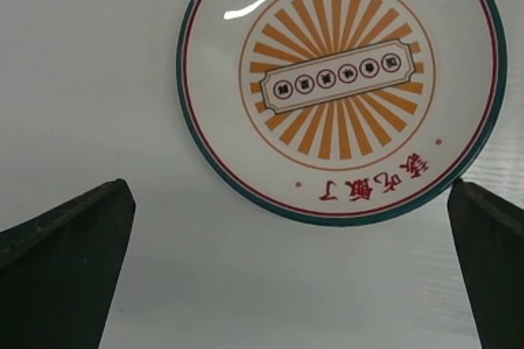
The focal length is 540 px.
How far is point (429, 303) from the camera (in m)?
0.325
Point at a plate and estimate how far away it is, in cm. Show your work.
Position in the image: (341, 57)
Edge pixels: (178, 64), (505, 64)
Size in pixels = 505 − 178 = 327 px
Real size ≈ 20.2 cm
Depth = focal length × real size ÷ size in pixels = 540 × 20.2 ÷ 327 = 33.4 cm
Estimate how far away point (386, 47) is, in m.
0.341
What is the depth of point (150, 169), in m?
0.346
